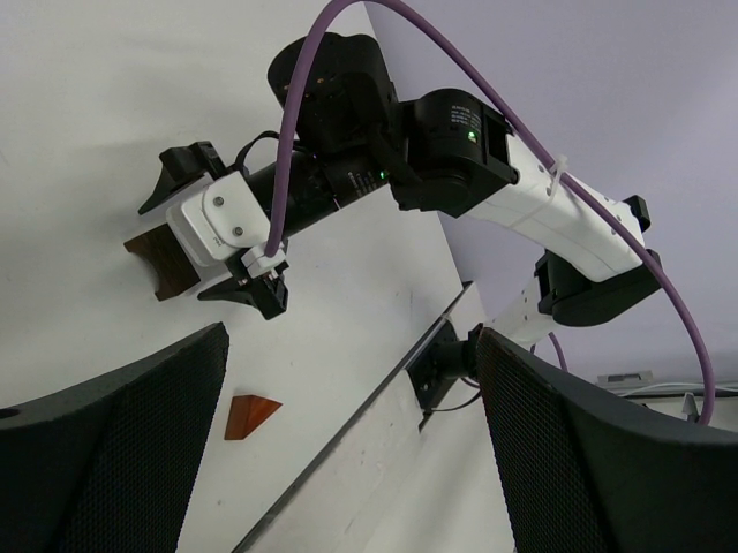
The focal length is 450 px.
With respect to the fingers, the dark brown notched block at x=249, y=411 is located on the left.
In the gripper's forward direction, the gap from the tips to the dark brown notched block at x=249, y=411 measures 9.1 centimetres.
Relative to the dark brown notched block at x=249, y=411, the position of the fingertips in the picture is higher.
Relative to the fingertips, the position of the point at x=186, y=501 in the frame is lower.
